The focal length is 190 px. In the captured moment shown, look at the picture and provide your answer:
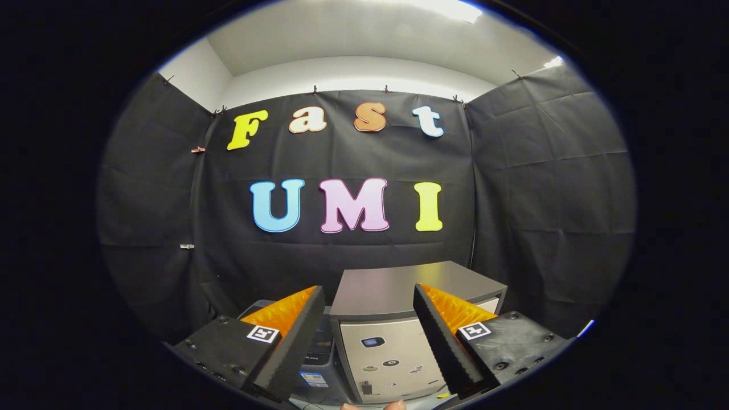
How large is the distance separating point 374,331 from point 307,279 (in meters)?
0.722

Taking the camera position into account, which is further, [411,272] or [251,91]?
[251,91]

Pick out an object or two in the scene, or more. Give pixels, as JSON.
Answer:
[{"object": "washer", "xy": [381, 353]}, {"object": "darker box", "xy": [319, 365]}]

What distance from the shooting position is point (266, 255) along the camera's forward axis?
875 mm

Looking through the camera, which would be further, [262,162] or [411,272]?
[262,162]

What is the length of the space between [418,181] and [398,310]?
2.713 feet

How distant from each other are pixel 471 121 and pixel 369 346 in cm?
138.4

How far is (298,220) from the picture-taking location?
2.994 feet

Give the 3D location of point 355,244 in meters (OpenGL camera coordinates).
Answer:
(-0.072, -0.185, -0.934)

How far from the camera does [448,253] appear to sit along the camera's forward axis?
0.970 m

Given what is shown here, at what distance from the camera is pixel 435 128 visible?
1.009 metres

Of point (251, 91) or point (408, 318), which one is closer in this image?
point (408, 318)

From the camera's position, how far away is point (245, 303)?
830 millimetres

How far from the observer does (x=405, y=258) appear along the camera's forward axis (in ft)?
3.115

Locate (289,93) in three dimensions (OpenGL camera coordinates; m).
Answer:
(-0.589, 1.002, -0.992)

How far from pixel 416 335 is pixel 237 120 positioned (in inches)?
63.18

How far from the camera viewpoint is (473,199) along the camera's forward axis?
991 millimetres

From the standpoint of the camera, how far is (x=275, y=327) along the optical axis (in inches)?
3.02
